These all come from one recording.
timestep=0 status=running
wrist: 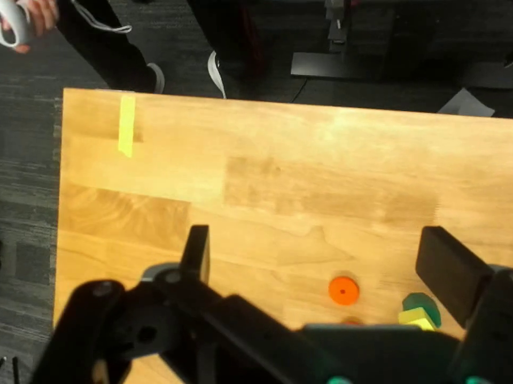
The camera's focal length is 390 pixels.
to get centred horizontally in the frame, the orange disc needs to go left.
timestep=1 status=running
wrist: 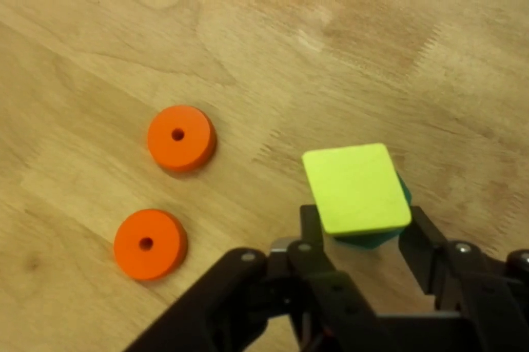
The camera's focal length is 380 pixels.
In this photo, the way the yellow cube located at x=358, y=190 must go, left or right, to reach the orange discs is left.
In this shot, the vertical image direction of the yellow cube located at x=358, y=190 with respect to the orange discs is down.
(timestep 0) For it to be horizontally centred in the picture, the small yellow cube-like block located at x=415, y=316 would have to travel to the left.
